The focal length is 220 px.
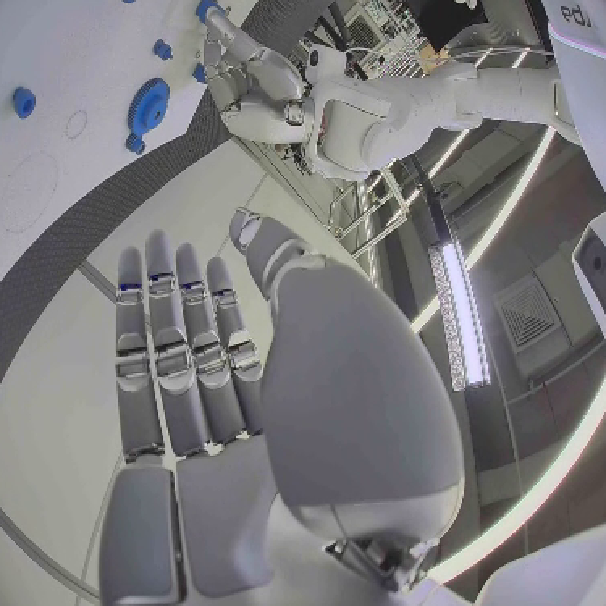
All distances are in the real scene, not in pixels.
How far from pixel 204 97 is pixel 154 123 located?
0.572 ft

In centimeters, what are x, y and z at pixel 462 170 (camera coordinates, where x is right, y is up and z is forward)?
(266.3, 173.5, 284.5)

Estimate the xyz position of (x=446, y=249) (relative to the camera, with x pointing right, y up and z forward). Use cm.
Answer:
(47.9, 14.1, 63.8)

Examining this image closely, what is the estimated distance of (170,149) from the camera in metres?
0.353

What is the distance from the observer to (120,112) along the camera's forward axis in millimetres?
153

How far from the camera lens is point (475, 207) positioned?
102.74 inches

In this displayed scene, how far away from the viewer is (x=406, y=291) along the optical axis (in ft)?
9.691

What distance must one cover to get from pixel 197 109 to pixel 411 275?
3.153m

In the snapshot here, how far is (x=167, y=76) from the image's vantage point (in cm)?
18.6

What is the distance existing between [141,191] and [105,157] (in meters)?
0.203

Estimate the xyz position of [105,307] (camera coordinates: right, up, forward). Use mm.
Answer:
(-685, -13, 575)

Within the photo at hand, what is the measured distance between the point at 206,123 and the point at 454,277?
0.782 metres

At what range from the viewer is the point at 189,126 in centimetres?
36.0

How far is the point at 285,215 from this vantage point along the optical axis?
1.349 meters

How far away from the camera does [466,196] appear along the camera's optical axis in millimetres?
2840

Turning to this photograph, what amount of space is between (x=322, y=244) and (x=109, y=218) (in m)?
1.184

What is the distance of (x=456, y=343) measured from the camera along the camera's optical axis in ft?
1.862
